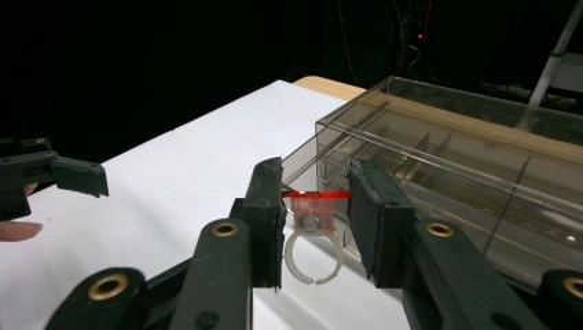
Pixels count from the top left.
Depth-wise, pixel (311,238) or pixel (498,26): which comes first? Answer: Of pixel (498,26) and pixel (311,238), the one nearer the lens is pixel (311,238).
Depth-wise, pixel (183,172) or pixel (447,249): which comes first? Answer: Of pixel (447,249) and pixel (183,172), the one nearer the lens is pixel (447,249).
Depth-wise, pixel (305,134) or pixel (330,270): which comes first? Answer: Of pixel (330,270) and pixel (305,134), the one nearer the lens is pixel (330,270).
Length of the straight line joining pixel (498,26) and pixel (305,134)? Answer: Going straight from pixel (498,26) to pixel (305,134) covers 131.6 cm.
